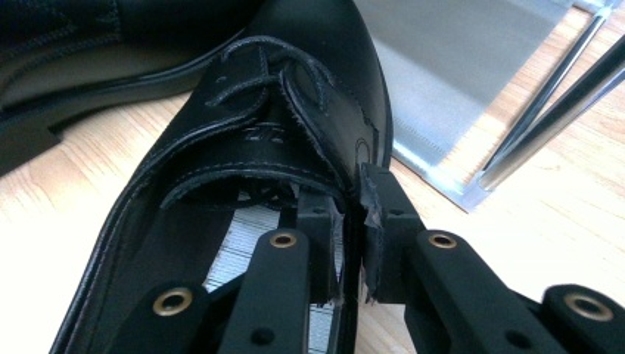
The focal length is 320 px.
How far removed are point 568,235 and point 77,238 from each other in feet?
0.936

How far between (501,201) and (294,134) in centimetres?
16.6

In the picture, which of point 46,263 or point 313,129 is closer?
point 313,129

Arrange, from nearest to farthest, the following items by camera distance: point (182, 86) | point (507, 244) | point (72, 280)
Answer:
point (72, 280)
point (507, 244)
point (182, 86)

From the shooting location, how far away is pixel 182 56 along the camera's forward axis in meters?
0.207

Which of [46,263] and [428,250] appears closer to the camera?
[428,250]

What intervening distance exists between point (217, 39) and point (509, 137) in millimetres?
207

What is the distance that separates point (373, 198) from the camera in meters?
0.085

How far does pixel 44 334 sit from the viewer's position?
0.502 ft

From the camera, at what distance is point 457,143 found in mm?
218

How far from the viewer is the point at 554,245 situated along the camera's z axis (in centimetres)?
18.9

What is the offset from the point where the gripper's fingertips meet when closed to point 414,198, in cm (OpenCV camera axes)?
(5.5, 0.7, 8.6)

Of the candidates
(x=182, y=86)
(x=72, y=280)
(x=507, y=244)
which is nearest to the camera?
(x=72, y=280)

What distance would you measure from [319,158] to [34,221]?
0.182 metres

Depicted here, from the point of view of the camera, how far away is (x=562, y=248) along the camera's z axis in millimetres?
189

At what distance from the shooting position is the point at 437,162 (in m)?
0.207

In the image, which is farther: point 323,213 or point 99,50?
point 99,50

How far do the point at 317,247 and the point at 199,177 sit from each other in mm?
39

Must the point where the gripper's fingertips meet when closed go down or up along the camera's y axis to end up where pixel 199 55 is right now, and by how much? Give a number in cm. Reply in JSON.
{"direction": "up", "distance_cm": 8.8}

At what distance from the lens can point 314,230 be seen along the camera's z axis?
0.078 meters

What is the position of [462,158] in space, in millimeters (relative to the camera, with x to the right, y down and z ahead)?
(100, -12, 213)

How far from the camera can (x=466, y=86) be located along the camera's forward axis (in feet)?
0.794

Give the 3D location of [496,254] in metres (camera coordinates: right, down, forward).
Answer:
(0.107, 0.045, 0.185)

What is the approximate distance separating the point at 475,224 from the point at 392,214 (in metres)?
0.142

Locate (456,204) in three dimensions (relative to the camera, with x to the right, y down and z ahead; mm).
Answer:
(90, 17, 199)

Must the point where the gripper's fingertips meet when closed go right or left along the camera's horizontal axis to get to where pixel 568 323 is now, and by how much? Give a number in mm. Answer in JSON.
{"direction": "right", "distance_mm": 34}

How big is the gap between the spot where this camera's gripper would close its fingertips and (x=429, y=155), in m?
0.120
